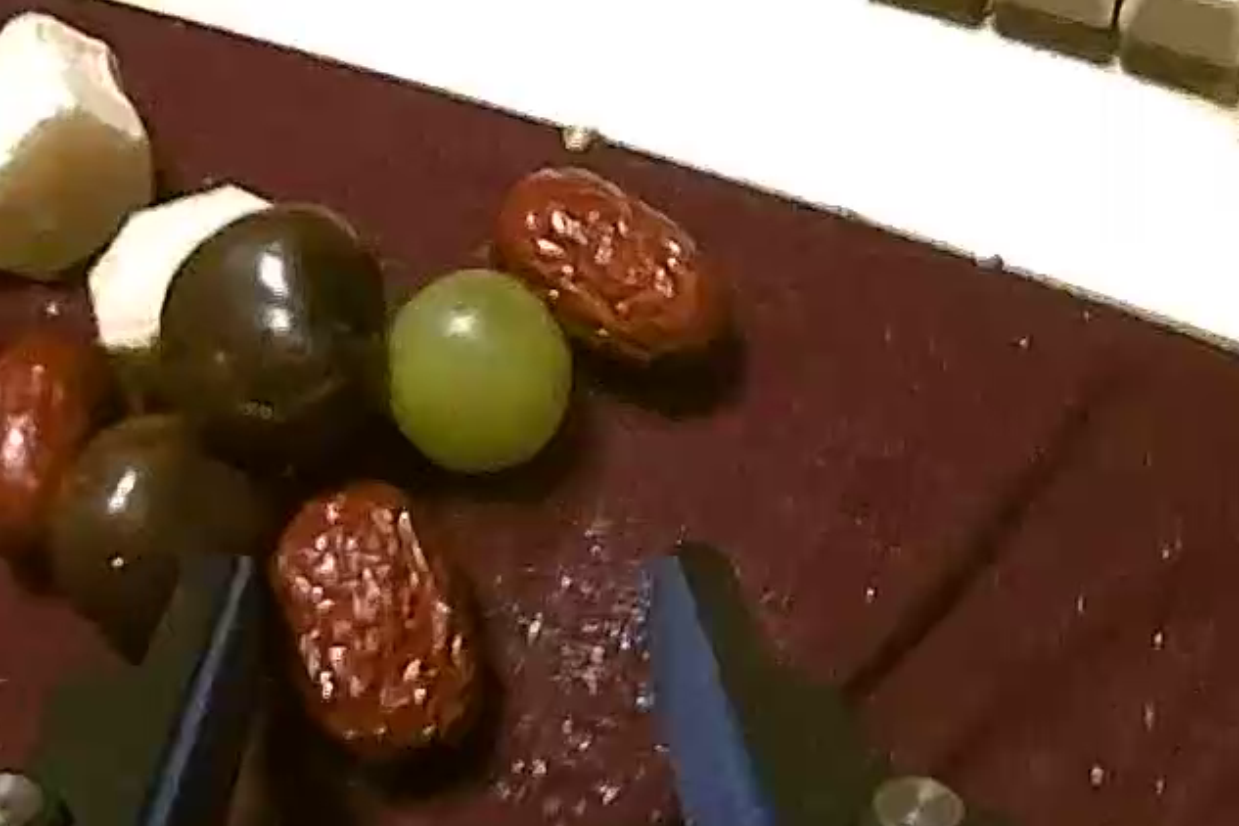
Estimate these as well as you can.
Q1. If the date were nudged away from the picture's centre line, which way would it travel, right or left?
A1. Left

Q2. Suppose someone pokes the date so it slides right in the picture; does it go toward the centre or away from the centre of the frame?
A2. Toward the centre

